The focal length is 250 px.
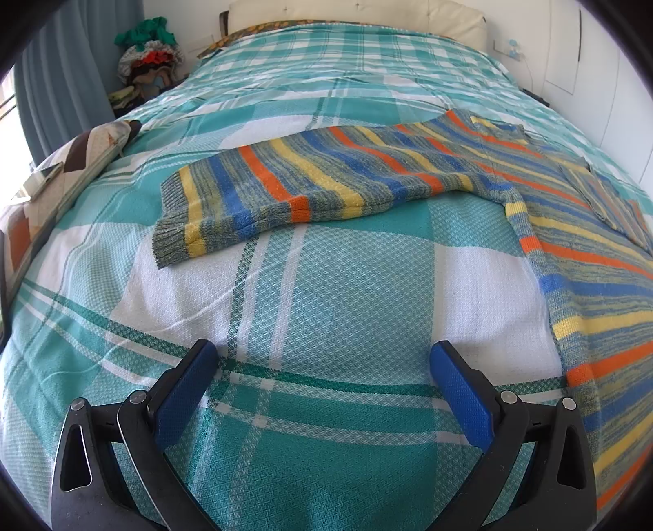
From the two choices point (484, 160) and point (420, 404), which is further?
point (484, 160)

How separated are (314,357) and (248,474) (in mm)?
51

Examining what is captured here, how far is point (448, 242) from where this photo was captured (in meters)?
0.12

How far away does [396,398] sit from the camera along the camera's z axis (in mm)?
80

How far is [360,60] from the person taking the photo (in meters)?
0.74

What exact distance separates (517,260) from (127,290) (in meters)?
0.22

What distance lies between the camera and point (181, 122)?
0.29 metres

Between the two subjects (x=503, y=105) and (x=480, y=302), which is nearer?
(x=480, y=302)

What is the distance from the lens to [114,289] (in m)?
0.11

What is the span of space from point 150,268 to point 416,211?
0.15 m

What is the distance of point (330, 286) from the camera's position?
103 mm

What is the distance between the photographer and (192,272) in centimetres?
11.0

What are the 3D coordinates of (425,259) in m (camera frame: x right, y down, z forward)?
(0.048, -0.006, 0.111)

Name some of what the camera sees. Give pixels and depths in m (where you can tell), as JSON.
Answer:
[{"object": "curtain", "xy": [61, 82]}, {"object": "striped sweater", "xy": [286, 184], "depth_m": 0.147}, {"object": "plaid bedspread", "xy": [327, 286], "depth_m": 0.103}]

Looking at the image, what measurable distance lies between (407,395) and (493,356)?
4.0 cm

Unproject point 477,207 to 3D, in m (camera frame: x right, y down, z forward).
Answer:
(0.100, -0.041, 0.138)

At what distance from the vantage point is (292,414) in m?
0.08
